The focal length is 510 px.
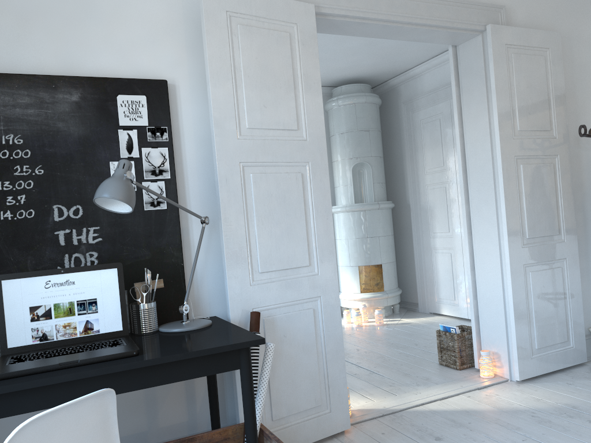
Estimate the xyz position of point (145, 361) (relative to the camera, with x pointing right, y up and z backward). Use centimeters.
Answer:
(-49, -43, -168)

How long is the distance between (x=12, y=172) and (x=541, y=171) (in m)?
3.15

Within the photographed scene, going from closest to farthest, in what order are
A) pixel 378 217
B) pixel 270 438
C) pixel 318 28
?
pixel 270 438
pixel 318 28
pixel 378 217

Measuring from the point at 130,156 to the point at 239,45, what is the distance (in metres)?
0.77

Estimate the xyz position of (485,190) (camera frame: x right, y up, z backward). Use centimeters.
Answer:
(129, 27, -347)

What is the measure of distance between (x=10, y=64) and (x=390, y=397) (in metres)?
2.77

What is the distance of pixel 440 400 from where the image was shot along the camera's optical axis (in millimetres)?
3178

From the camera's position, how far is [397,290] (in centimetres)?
600

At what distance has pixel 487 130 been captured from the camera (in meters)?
3.41

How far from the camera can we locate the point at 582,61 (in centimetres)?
380

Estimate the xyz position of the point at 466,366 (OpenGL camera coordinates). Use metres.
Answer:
(1.26, -1.00, -3.76)

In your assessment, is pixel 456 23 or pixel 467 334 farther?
pixel 467 334

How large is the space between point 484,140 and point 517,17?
0.91 meters

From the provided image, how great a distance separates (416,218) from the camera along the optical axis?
5992 mm

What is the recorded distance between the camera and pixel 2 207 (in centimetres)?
215

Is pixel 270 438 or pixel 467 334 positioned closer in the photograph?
pixel 270 438

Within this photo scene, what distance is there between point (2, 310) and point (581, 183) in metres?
3.75

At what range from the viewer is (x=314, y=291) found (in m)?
2.71

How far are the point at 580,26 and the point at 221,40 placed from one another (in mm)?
2873

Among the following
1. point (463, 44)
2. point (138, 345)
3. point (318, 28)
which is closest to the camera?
point (138, 345)

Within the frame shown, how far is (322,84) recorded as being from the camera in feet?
20.1

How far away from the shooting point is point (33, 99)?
2.22 meters

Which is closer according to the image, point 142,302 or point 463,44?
point 142,302
